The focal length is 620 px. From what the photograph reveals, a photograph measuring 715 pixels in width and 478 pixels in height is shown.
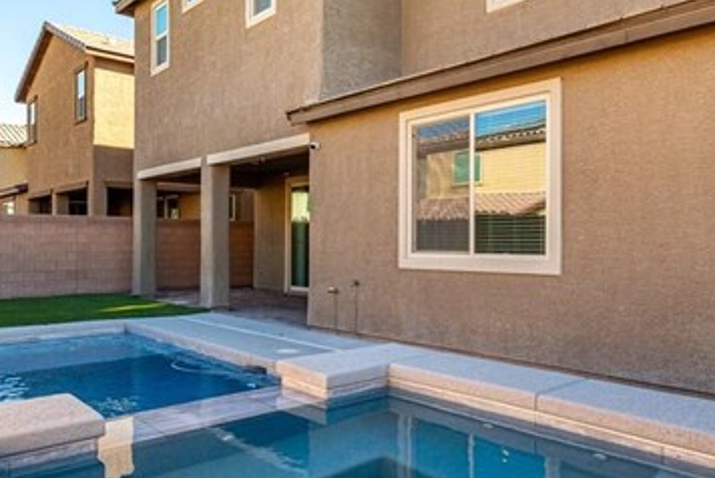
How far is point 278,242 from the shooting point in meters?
17.4

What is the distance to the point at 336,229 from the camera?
1006 cm

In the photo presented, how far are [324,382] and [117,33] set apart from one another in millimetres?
21473

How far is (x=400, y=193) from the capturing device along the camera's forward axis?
29.2 feet

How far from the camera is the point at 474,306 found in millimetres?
7887

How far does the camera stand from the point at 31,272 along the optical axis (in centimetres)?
1595

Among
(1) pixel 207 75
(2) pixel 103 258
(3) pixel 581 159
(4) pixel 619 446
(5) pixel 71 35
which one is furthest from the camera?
(5) pixel 71 35

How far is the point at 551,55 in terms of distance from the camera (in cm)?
674

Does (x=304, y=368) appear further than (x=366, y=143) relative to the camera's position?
No

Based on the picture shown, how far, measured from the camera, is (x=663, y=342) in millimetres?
5978

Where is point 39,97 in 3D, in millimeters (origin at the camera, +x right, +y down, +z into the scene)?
(-12431, -5541, 25160)

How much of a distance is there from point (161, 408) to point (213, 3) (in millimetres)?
10182

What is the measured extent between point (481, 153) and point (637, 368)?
3.22 meters

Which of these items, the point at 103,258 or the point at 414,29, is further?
the point at 103,258

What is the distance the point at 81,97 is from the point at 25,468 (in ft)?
63.0

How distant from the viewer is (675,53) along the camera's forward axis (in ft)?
19.5

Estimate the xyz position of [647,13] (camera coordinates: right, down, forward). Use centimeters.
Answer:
(280, -218, 590)

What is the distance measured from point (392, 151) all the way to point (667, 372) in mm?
4761

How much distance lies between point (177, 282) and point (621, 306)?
14.3 meters

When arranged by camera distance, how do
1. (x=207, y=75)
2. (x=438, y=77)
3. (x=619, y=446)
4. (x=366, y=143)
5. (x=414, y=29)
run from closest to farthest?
1. (x=619, y=446)
2. (x=438, y=77)
3. (x=366, y=143)
4. (x=414, y=29)
5. (x=207, y=75)

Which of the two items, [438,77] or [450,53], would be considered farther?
[450,53]

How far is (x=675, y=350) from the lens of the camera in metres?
5.89

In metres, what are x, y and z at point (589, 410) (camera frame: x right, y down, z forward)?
(1.94, 1.43, 5.08)
